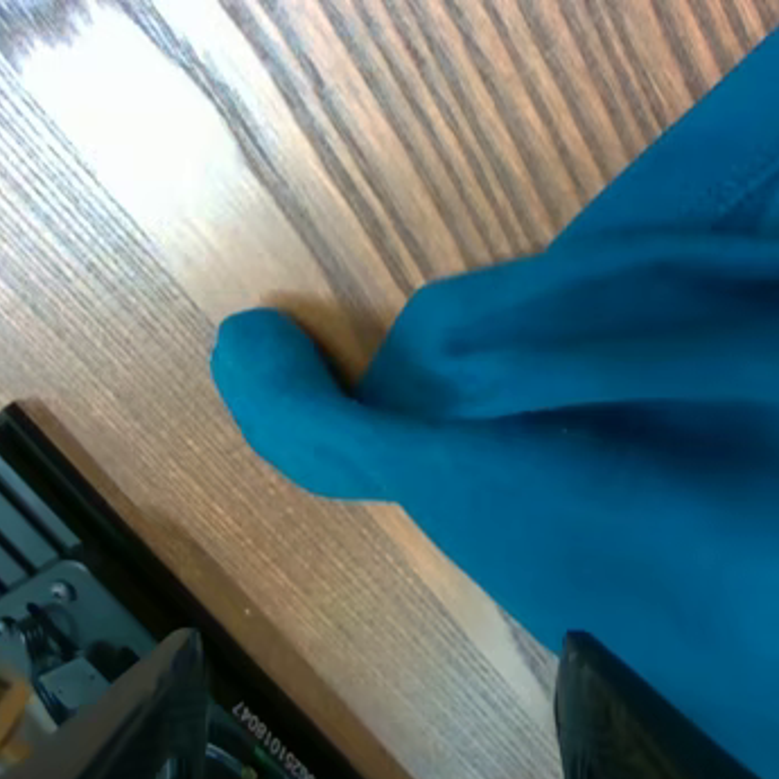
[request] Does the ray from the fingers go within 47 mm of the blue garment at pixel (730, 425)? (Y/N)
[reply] N
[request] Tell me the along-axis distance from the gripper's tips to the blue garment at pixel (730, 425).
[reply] around 92 mm
